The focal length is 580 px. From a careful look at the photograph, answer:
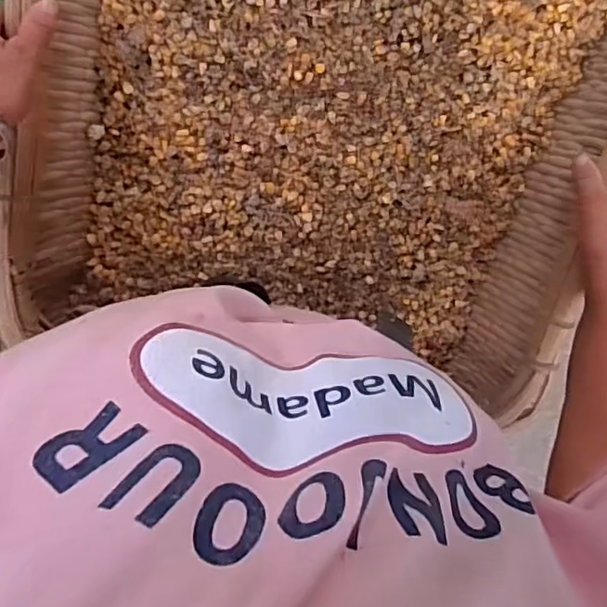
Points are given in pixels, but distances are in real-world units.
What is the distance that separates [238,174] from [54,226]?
16.6 centimetres

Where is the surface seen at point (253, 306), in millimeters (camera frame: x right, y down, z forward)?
(-29, -2, 355)

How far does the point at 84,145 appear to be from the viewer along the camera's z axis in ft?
1.703

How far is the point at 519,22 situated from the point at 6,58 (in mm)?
426

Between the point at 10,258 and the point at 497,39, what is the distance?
0.462m

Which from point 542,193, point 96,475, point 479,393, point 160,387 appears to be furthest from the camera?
point 479,393

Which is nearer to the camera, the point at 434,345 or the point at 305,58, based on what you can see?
the point at 305,58

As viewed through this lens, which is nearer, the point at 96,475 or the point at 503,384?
the point at 96,475

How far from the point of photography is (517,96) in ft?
1.697

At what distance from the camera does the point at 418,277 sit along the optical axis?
1.954 feet

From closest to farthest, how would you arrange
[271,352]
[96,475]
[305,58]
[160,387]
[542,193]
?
[96,475]
[160,387]
[271,352]
[305,58]
[542,193]

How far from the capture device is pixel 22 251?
491 mm

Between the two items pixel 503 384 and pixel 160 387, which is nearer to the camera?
pixel 160 387

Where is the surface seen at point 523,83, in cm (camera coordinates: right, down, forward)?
(21.2, -21.3, 51.3)

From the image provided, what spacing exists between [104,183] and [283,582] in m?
0.441

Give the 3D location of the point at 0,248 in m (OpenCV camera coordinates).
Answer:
(-0.241, -0.050, 0.480)

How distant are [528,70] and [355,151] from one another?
0.185m

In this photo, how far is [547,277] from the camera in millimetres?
542

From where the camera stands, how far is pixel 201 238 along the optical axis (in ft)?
1.851

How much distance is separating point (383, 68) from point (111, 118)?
0.252m

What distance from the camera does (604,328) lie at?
17.46 inches

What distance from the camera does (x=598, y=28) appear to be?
49.5 cm

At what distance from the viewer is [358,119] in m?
0.517
